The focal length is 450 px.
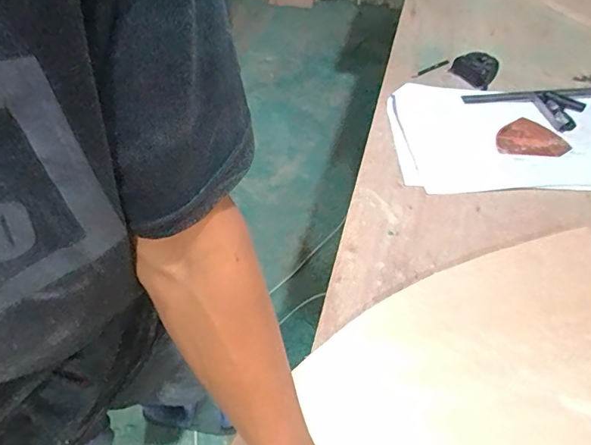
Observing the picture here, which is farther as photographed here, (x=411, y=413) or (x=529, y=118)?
(x=529, y=118)

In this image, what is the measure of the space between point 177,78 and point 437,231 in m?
0.517

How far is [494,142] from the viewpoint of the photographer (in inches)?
29.44

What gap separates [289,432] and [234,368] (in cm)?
8.4

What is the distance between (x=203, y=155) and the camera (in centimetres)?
23.2

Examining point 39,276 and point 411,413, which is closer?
point 39,276

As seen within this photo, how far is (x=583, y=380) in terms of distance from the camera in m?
0.496

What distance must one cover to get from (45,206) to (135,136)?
54 millimetres

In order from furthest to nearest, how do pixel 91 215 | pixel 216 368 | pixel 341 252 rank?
pixel 341 252
pixel 216 368
pixel 91 215

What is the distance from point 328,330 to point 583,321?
302mm

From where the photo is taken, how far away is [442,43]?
1.004m

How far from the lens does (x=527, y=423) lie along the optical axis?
462mm

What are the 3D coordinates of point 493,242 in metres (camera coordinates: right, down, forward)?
(0.273, 0.028, 0.624)

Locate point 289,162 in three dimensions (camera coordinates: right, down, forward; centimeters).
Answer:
(-2.6, -25.6, 192.7)

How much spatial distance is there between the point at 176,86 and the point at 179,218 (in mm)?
71

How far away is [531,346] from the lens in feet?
1.680

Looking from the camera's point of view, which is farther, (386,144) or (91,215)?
(386,144)

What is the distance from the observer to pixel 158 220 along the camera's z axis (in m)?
0.236

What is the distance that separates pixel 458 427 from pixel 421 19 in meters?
0.911

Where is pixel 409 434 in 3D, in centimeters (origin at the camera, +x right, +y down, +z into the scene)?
(11.5, 21.5, 45.6)

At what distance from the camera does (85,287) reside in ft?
0.845

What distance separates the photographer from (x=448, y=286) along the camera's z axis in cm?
56.4

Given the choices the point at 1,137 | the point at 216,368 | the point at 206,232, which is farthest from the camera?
the point at 216,368
